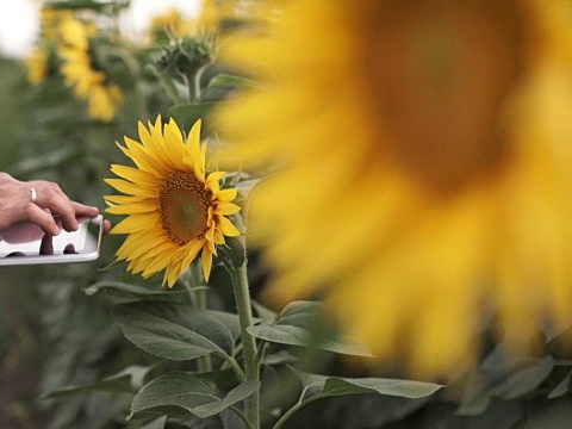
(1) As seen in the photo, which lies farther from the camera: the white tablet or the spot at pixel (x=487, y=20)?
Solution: My answer is the white tablet.
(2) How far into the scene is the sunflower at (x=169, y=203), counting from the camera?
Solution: Depth: 146.1 cm.
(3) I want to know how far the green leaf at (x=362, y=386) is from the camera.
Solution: 154.4 cm, roughly.
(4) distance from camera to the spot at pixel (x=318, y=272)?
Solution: Depth: 78.7 cm.
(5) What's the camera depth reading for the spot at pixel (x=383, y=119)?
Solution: Roughly 80.5 cm from the viewpoint.
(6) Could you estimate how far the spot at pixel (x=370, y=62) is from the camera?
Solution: I'd say 80.9 cm.
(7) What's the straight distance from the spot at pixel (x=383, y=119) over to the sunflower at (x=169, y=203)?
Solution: Close to 66.9 cm.
